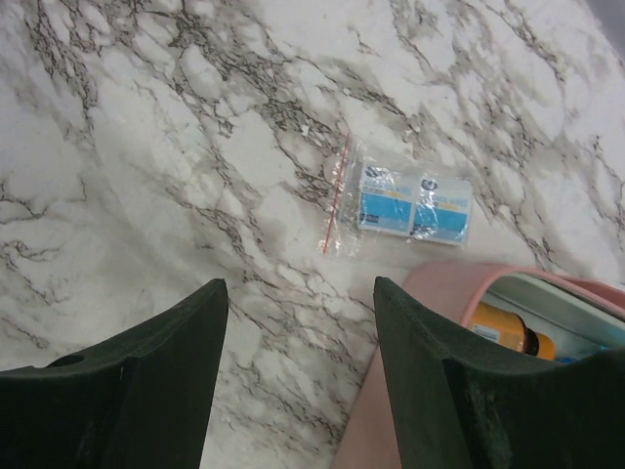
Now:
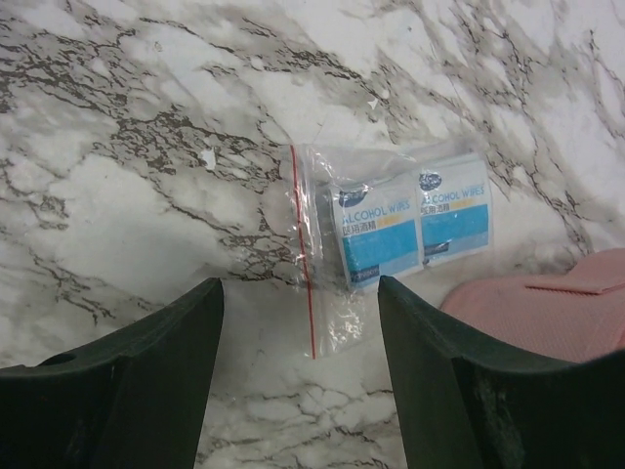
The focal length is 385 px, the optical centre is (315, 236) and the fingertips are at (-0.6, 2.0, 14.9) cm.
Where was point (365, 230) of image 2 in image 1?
[376, 193]
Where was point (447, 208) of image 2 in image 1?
[436, 205]
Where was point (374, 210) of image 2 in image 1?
[386, 185]
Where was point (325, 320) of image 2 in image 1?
[337, 237]
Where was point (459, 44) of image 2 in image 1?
[479, 115]
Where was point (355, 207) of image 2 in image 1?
[375, 178]
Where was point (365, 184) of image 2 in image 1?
[385, 168]
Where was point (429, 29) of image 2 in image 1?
[460, 101]
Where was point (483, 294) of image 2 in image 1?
[450, 275]
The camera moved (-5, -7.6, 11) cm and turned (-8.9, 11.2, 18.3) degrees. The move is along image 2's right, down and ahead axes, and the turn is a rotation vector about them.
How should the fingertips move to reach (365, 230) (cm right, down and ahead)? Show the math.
Match in image 1: (376, 193)
Lens distortion: small
Without the rotation = (376, 193) rotated by (8.9, -11.2, -18.3) degrees = (275, 127)
Disparity in y = 127 - 230 = -103 px
Pixels from centre = 127 - 236 = -109 px
Depth = (focal length · move down - pixels from centre · move ahead) / disparity = (385 · (-7.6) - (-109) · 11) / (-103) = (-2926 - (-1199)) / (-103) = -1727 / (-103) = 16.8 cm
Right of the camera = (x - centre x) · depth / focal length = (365 - 315) · 16.8 / 385 = 2.2 cm
Down from the camera = (y - centre y) · depth / focal length = (230 - 236) · 16.8 / 385 = -0.3 cm
From the fingertips = (right, down, depth) - fingertips = (2.2, -0.3, 16.8) - (-0.6, 2.0, 14.9) = (2.8, -2.3, 1.9) cm
Would closing now pinch that exact spot? no
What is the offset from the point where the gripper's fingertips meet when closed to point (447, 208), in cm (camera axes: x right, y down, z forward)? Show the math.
Match in image 1: (436, 205)
Lens distortion: small
Without the rotation = (436, 205) rotated by (8.9, -11.2, -18.3) degrees = (336, 122)
Disparity in x = 336 - 447 = -111 px
Pixels from centre = 336 - 315 = 21 px
Depth = (focal length · move right - pixels from centre · move ahead) / disparity = (385 · (-5) - 21 · 11) / (-111) = (-1925 - 231) / (-111) = -2156 / (-111) = 19.4 cm
Right of the camera = (x - centre x) · depth / focal length = (447 - 315) · 19.4 / 385 = 6.7 cm
Down from the camera = (y - centre y) · depth / focal length = (208 - 236) · 19.4 / 385 = -1.4 cm
From the fingertips = (right, down, depth) - fingertips = (6.7, -1.4, 19.4) - (-0.6, 2.0, 14.9) = (7.3, -3.4, 4.5) cm
Would closing now pinch that exact spot? no
